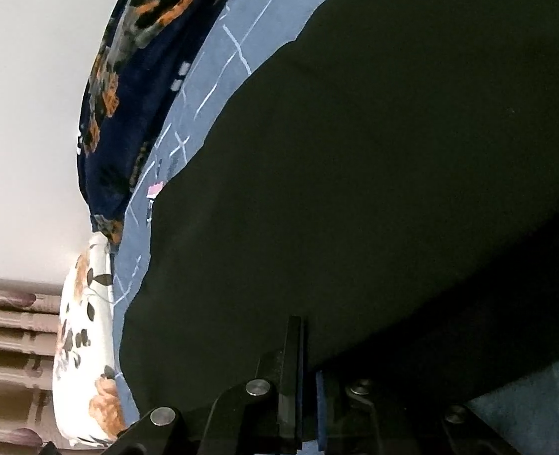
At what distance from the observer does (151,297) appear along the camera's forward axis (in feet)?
0.893

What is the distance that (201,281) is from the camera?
194 mm

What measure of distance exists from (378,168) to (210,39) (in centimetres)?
34.9

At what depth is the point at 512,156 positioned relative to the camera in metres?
0.062

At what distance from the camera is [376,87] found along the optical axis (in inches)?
4.03

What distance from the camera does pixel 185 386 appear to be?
199mm

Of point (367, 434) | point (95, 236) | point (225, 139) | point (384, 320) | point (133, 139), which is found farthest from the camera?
point (95, 236)

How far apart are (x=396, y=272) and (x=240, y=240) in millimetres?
94

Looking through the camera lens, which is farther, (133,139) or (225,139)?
(133,139)

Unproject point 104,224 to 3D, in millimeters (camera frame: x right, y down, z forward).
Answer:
(-388, -13, 600)

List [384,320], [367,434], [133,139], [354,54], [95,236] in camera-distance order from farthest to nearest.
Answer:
[95,236]
[133,139]
[354,54]
[384,320]
[367,434]

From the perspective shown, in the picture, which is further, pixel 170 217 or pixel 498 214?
pixel 170 217

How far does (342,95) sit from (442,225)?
6.8cm

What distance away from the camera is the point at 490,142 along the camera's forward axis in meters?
0.068

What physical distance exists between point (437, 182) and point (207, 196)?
15.3 centimetres

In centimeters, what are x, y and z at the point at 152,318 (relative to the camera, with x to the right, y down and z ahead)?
(-12.1, 8.3, 26.2)

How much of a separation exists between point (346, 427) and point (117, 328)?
2.058ft

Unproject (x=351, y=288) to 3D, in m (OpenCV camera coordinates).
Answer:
(0.025, 0.021, 0.102)

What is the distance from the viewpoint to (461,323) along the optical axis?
0.244 ft

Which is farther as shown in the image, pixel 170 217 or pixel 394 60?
pixel 170 217

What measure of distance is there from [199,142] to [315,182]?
19.2 cm

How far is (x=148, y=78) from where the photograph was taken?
384 millimetres

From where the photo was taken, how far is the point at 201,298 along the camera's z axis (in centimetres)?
19.2
